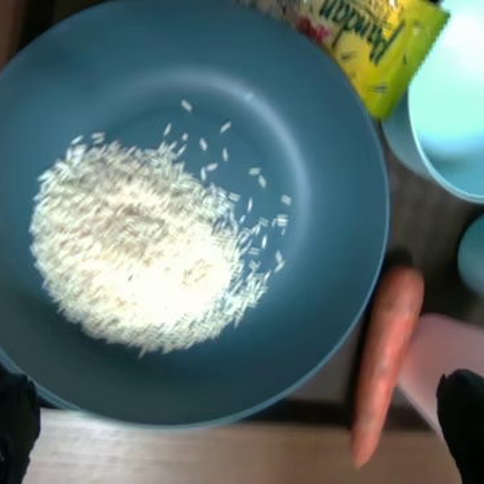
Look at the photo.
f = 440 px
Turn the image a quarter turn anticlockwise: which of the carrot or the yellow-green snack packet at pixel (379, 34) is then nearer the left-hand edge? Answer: the yellow-green snack packet
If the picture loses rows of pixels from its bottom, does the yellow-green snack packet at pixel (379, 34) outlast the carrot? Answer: yes
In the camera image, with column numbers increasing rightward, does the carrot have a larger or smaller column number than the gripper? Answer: larger
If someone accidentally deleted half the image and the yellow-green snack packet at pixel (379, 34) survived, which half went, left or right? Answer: left
